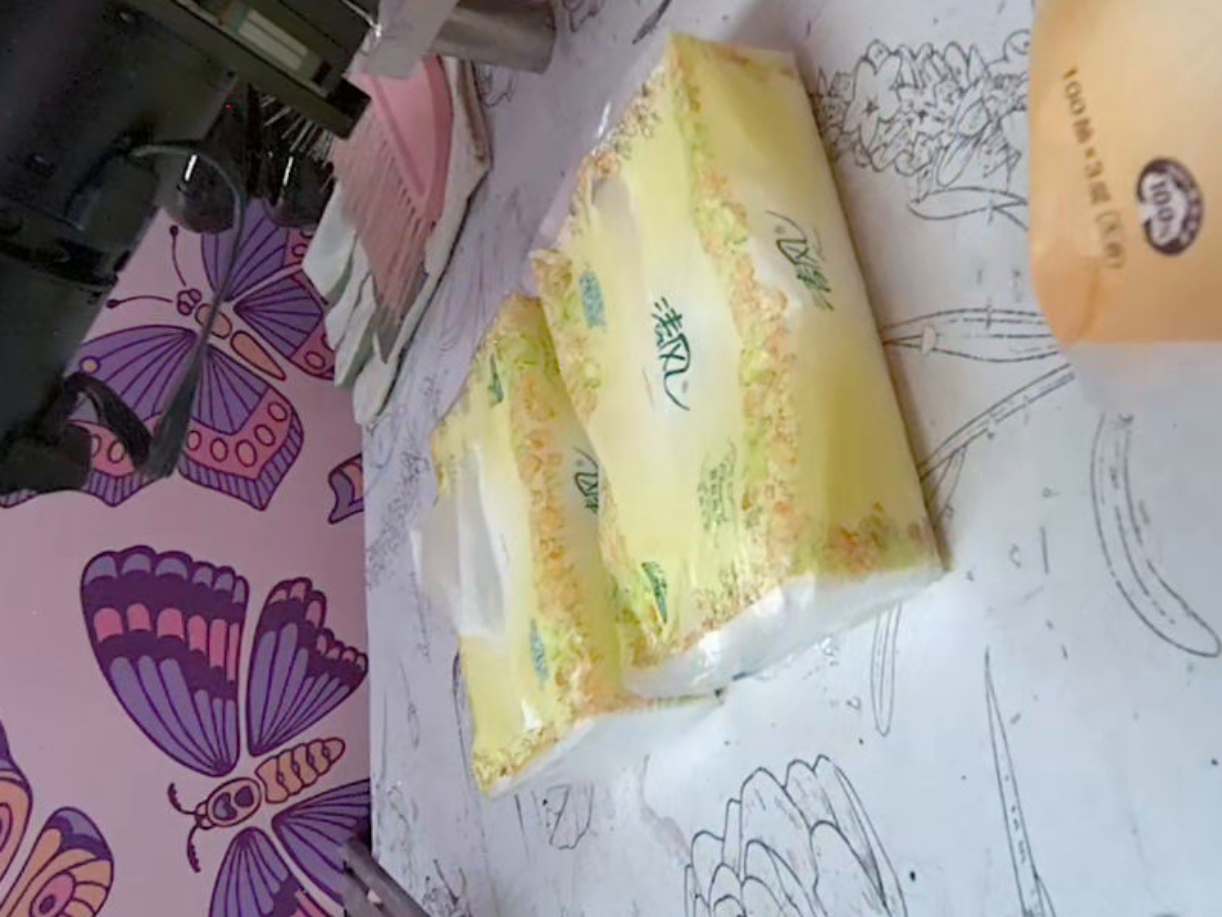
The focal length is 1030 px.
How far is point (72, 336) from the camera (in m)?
0.25
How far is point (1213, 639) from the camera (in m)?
0.17
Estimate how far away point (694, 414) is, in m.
0.23
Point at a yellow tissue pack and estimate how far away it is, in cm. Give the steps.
Position in the image: (700, 280)
Endpoints: (640, 92), (794, 650)
Apparent span = √((794 − 640)² + (650 − 92)²) = 579 px
Physical span ≈ 13.1 cm
Distance = focal length × physical span ÷ apparent span = 1030 × 13.1 ÷ 579 = 23.3 cm
